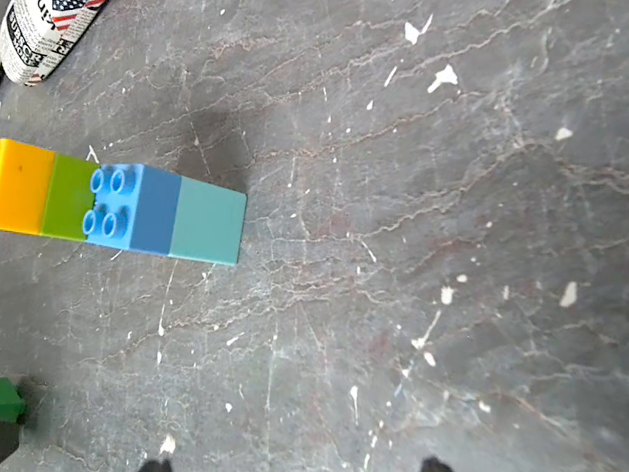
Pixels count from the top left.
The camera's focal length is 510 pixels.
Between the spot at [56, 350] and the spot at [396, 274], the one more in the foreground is the spot at [396, 274].
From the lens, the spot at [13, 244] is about 387 mm away.
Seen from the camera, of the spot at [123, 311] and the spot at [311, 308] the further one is the spot at [123, 311].
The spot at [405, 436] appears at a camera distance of 174 mm.
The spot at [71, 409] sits 303 mm from the camera.
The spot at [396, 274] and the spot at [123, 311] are 171 mm apart.
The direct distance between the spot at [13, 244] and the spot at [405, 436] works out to 343 mm.
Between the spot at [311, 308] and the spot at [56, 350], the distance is 205 mm.
